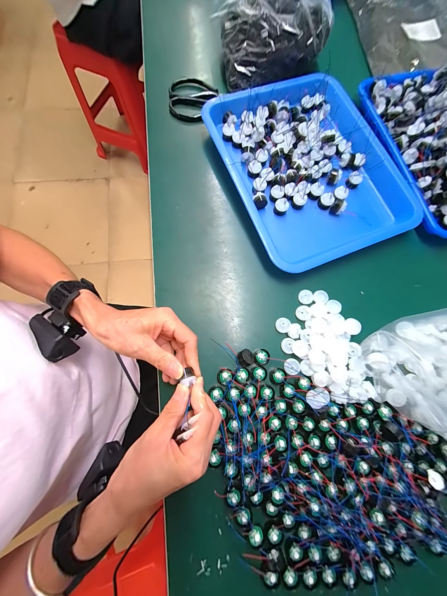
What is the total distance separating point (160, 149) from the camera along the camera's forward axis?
1.229 feet

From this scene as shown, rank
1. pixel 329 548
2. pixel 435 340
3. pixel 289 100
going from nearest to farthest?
pixel 329 548 < pixel 435 340 < pixel 289 100

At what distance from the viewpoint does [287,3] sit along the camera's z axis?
34.7 cm

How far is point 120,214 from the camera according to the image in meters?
1.215

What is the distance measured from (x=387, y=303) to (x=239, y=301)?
235 mm

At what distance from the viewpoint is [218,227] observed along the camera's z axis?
1.117ft

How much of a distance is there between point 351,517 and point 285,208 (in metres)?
0.408

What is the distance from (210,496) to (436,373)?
0.338 meters

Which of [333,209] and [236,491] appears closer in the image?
[236,491]

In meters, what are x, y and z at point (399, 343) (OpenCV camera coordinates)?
(0.246, 0.064, 0.300)

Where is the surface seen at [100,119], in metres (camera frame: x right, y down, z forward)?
(-0.762, -1.110, 1.338)

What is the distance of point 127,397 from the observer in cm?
39.4

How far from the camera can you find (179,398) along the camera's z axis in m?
0.226

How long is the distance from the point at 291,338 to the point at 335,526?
21.0 centimetres

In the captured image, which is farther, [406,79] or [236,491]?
[406,79]

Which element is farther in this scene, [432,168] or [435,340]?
[432,168]

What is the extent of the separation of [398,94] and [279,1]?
0.861 feet

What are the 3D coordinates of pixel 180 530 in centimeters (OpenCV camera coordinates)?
(-5.0, 26.9, 24.9)

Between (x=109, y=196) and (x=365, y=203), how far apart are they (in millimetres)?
1285

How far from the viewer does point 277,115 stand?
385 millimetres

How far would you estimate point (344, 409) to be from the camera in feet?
0.928

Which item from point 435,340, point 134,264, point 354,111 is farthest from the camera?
point 134,264

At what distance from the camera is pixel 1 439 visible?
19.0cm
